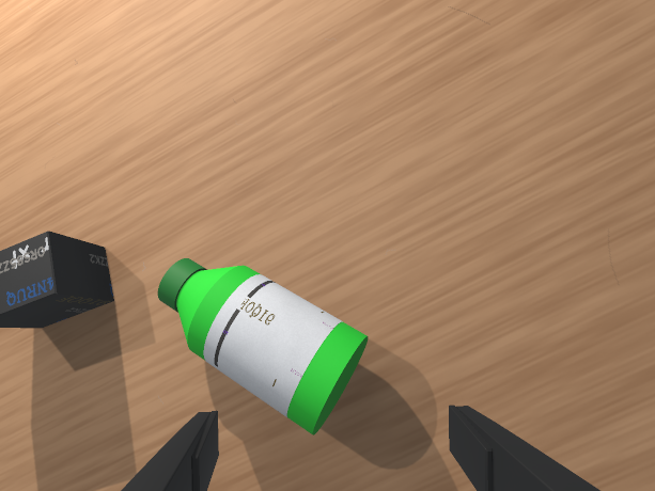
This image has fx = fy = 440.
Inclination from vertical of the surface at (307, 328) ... 50°
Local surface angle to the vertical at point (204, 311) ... 88°
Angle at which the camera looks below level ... 74°
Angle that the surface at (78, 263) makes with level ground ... 90°
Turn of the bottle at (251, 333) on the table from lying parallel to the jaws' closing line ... 31°
